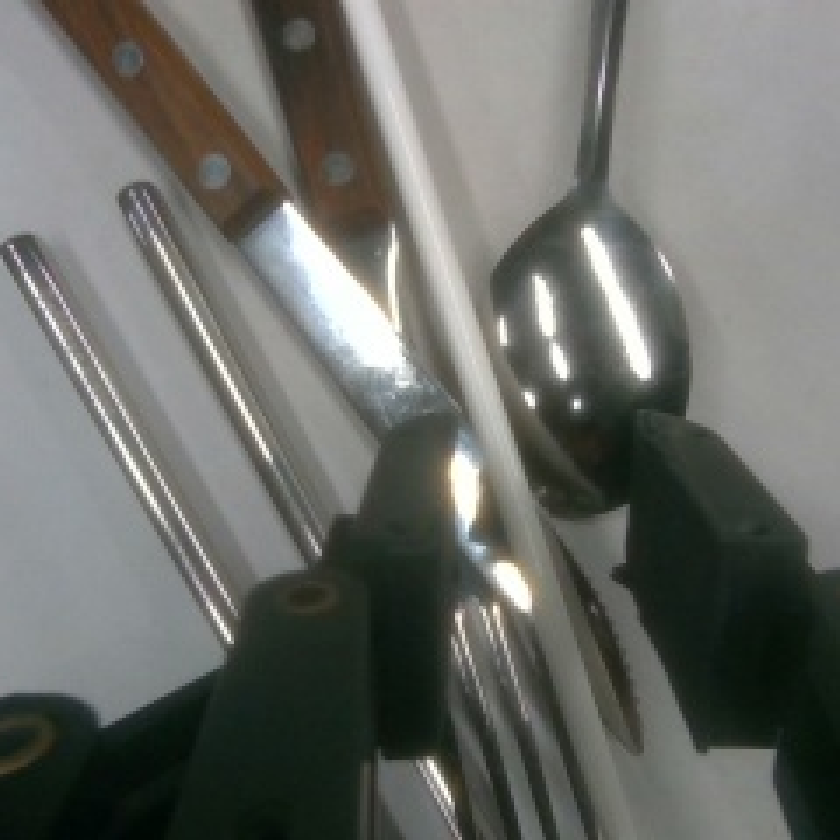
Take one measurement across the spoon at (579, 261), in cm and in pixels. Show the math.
Real size ≈ 2.6 cm
Edge pixels: (496, 277), (654, 247)
Apparent size = √((654 - 496)² + (277 - 247)²) = 161 px
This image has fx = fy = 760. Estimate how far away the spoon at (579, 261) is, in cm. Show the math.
Depth = focal length · real size / apparent size = 760 · 2.6 / 161 = 12.3 cm
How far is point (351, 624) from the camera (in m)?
0.065
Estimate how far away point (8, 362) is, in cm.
13.8
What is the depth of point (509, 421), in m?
0.124
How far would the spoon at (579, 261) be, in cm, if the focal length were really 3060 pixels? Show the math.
Depth = focal length · real size / apparent size = 3060 · 2.6 / 161 = 49.4 cm
